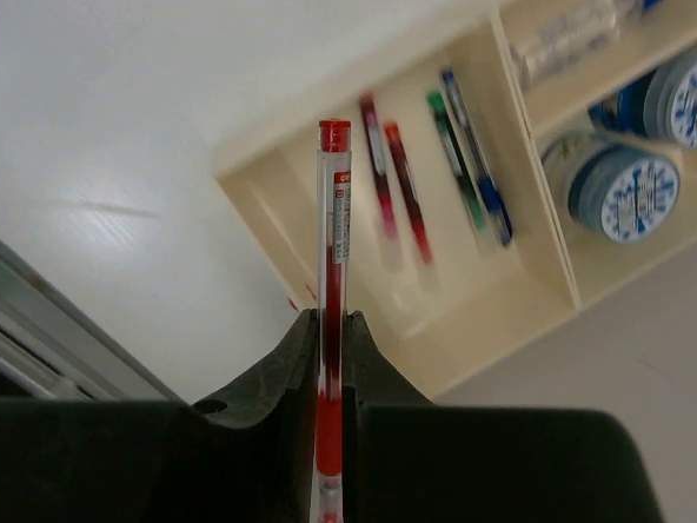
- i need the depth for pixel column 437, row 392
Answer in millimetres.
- Around 343 millimetres.
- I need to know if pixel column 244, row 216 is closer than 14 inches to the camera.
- Yes.
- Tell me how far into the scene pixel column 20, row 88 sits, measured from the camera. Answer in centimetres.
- Around 25.5 centimetres.
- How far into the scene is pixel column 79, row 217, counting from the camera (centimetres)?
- Around 29.4 centimetres.
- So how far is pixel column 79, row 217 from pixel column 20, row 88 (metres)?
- Around 0.079 metres.
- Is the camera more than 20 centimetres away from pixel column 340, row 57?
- Yes.
